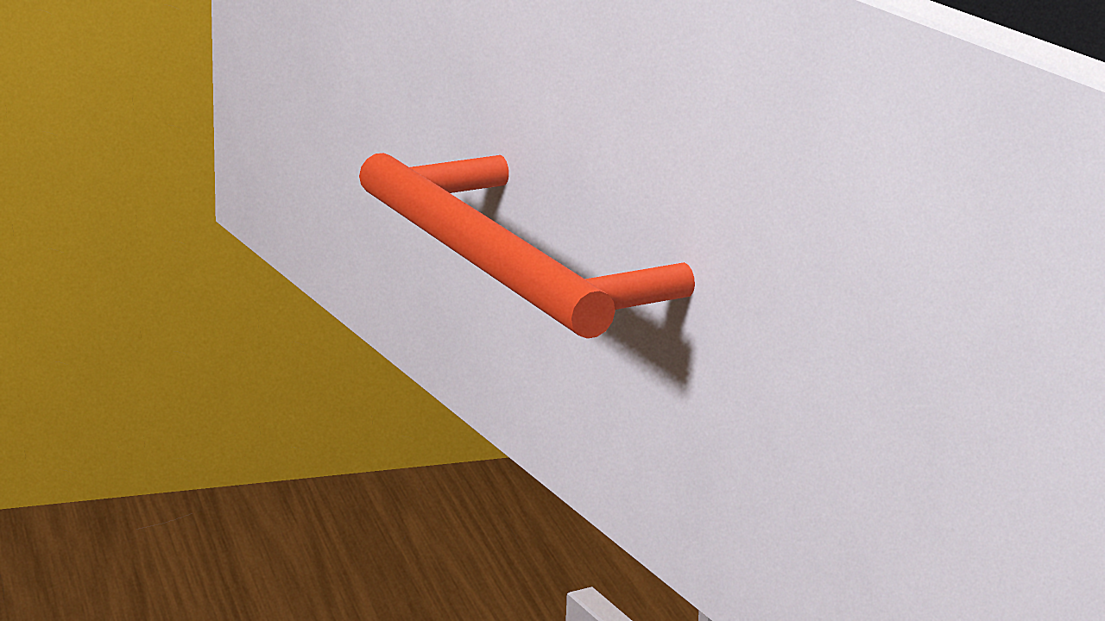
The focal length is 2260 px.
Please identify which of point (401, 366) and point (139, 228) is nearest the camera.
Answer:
point (401, 366)
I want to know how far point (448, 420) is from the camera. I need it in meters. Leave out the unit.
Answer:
1.378
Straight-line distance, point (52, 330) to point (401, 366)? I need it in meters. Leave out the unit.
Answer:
0.672
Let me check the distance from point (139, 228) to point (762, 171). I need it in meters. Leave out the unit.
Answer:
0.845
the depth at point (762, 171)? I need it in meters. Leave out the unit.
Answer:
0.476
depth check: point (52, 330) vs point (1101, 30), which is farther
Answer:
point (52, 330)
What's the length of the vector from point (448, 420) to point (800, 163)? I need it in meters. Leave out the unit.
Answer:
0.927
